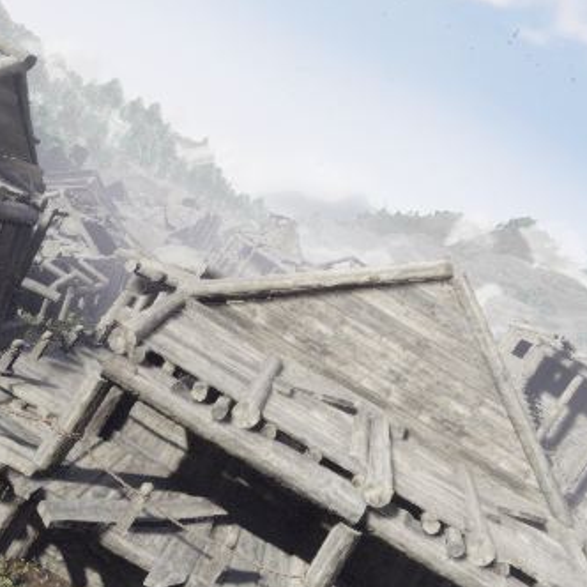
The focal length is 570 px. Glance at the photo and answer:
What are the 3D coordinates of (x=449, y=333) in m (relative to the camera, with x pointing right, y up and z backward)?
(2.91, -0.80, -10.73)

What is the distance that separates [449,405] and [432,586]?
11.4 ft

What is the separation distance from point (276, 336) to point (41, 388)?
4932 mm

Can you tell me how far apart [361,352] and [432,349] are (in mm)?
1319

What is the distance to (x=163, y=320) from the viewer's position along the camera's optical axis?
961 cm

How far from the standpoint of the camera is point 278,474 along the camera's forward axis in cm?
836

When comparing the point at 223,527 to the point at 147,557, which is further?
the point at 223,527

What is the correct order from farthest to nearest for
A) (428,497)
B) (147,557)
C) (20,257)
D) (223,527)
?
(20,257) → (223,527) → (428,497) → (147,557)

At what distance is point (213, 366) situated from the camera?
359 inches

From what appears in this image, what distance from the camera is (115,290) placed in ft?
151

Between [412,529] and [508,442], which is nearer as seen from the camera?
[412,529]

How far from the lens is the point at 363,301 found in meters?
10.8

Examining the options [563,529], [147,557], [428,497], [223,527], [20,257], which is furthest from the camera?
[20,257]

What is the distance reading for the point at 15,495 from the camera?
327 inches

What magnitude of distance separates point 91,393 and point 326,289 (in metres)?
4.69

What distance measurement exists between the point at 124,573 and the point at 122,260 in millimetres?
36933

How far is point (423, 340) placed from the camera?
424 inches

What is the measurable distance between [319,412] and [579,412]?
25.5 meters

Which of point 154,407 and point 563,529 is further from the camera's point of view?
point 563,529

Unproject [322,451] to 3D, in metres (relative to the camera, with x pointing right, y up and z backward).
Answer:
(0.44, -2.46, -8.54)

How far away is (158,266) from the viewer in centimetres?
1608

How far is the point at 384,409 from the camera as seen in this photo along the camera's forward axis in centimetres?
1086

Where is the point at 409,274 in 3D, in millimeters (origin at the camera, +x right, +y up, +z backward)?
(2129, 289, -10665)
